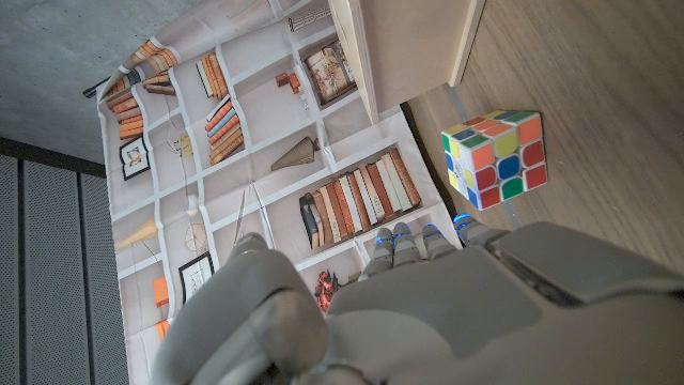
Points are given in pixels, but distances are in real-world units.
distance from the point at (x=108, y=70) to the point at (x=604, y=108) is roughly 1.377 m
distance from the point at (x=285, y=165) to the point at (x=492, y=93) is roughly 0.454 m
distance from the point at (x=292, y=51) to the point at (x=444, y=163) is roughly 0.476 m
Seen from the camera, the point at (x=502, y=140) lies at a depth of 0.183 m.
The nearer to the camera, of the point at (x=108, y=70) and the point at (x=292, y=51), is the point at (x=292, y=51).
The extra depth of the point at (x=444, y=163) over the point at (x=492, y=93) is 0.208 m.
Relative to the camera, the point at (x=285, y=165) is deeper than the point at (x=604, y=108) by 0.448 m.
